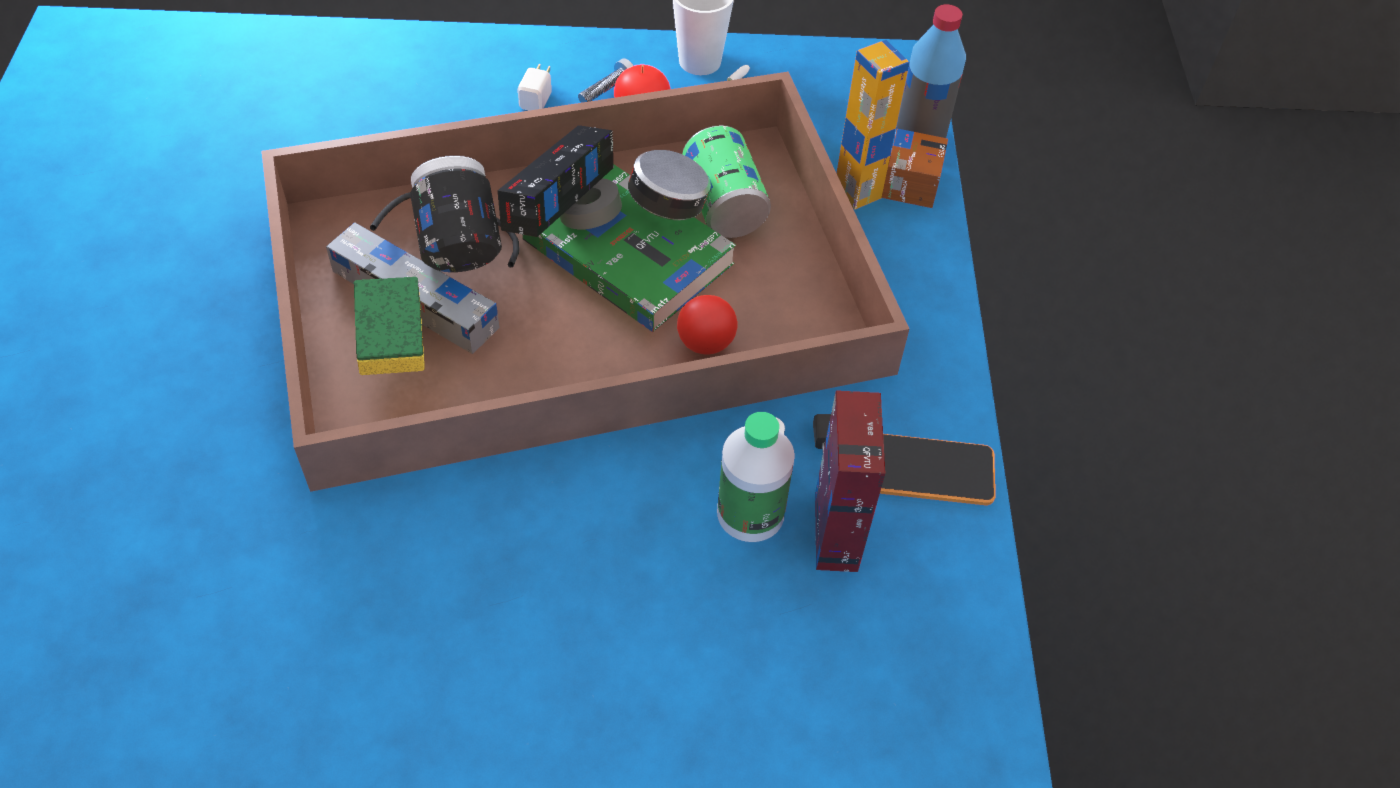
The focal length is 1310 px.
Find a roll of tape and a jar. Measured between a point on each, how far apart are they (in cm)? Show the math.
Roll of tape: pixel (595, 210), depth ≈ 139.4 cm
Jar: pixel (454, 214), depth ≈ 132.0 cm
Gap across the image ≈ 13.7 cm
Depth gap = 139.4 - 132.0 = 7.4 cm
Total distance = √(gap across the image² + depth gap²) = √(13.7² + 7.4²) = 15.6 cm
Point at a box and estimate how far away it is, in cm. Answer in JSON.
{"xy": [871, 121], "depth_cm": 140.0}
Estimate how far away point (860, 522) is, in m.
1.153
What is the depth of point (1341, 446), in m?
2.082
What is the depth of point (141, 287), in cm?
139.7
